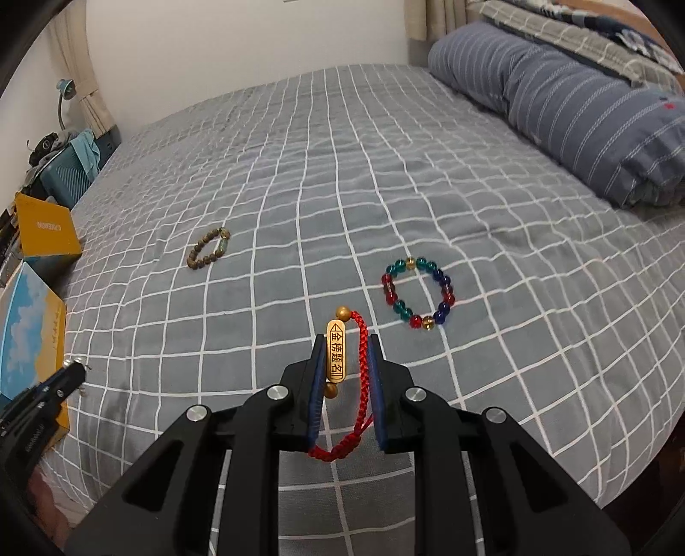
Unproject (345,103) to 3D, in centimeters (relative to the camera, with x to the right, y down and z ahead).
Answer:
(-1.4, -49.9, 63.4)

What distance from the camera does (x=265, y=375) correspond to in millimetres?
181

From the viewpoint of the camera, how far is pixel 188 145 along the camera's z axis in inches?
24.35

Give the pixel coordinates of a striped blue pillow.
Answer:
(570, 111)

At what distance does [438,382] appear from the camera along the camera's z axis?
169mm

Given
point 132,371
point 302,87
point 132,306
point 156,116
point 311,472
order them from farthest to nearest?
point 156,116 > point 302,87 > point 132,306 > point 132,371 > point 311,472

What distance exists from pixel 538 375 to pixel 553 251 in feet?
0.478

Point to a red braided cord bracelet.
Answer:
(363, 364)

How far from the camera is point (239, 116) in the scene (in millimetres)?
689

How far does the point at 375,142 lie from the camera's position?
436 mm

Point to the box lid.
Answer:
(49, 233)

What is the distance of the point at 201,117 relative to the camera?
0.731 meters

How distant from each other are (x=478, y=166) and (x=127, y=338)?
1.691 ft

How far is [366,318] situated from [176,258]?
0.784 ft

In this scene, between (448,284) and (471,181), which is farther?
(471,181)

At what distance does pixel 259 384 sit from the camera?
17.7 centimetres

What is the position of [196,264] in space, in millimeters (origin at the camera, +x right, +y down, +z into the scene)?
(-166, -16, 251)

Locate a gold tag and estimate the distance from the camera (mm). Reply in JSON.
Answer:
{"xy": [336, 355], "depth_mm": 114}

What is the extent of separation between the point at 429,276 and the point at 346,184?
17.6 centimetres

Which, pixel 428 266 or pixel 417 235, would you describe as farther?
pixel 417 235

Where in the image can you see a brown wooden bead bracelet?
(209, 252)

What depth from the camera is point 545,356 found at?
0.162 meters

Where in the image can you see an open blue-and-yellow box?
[32, 329]
